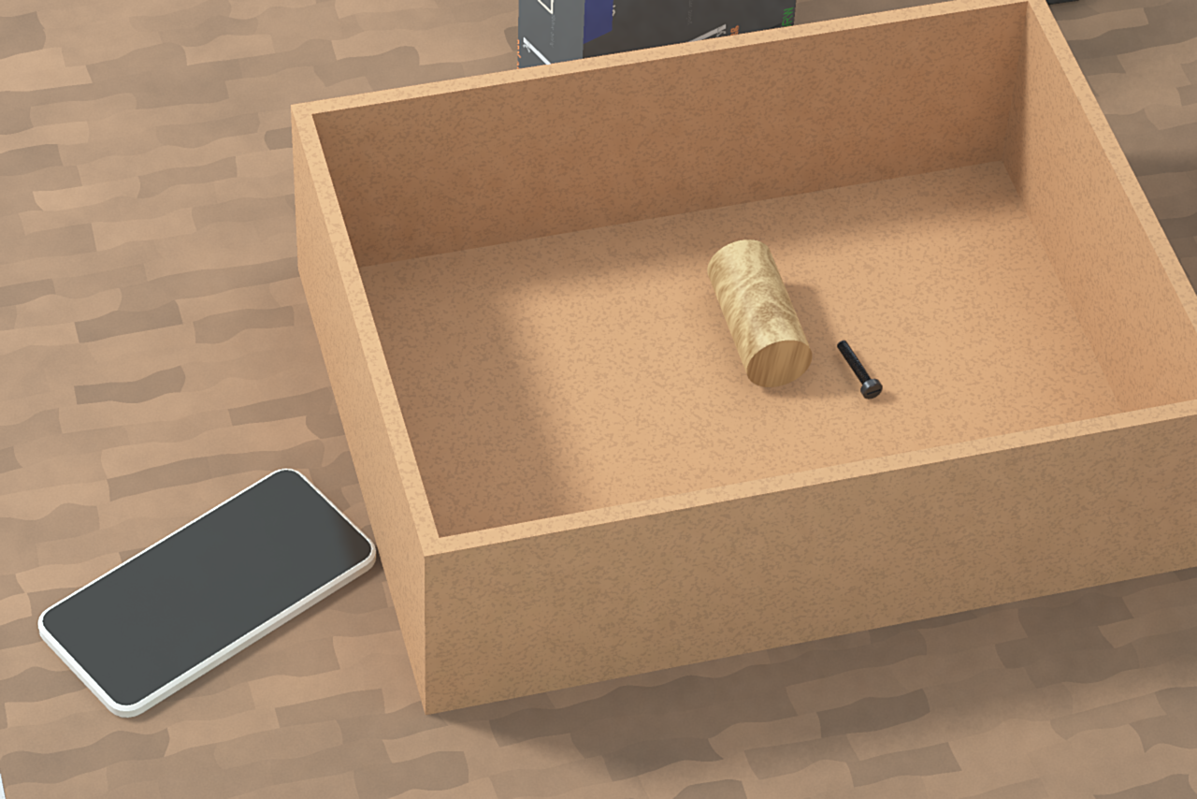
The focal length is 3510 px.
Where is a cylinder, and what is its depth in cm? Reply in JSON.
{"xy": [759, 313], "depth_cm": 179.5}
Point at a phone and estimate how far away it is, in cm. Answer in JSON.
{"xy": [206, 592], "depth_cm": 170.0}
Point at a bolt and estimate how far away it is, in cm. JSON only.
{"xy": [860, 372], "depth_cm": 180.5}
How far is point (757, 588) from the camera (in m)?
1.660
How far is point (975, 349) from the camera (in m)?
1.830
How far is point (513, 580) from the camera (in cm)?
160.7
